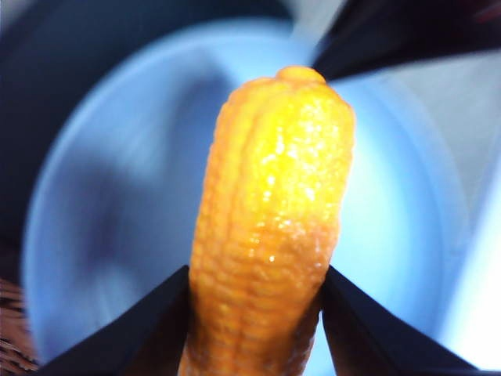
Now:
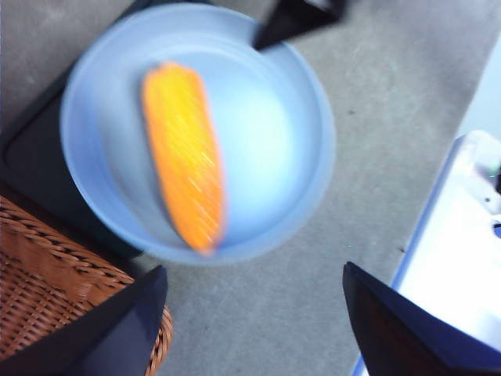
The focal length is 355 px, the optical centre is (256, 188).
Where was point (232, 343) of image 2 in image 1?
out of view
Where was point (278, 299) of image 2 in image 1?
hidden
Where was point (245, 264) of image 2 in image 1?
hidden
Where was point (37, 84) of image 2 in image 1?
out of view
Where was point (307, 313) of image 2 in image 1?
hidden
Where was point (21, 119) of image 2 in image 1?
out of view
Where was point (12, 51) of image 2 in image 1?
out of view
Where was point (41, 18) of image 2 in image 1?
out of view
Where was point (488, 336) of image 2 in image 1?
out of view
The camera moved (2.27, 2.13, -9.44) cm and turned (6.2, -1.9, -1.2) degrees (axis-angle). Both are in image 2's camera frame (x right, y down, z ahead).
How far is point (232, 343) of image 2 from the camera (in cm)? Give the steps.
In image 1: out of view, so can't triangulate
Depth by eye: about 33.0 cm
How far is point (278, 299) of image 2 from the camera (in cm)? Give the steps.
In image 1: hidden, so can't triangulate
Depth by eye: about 34.8 cm
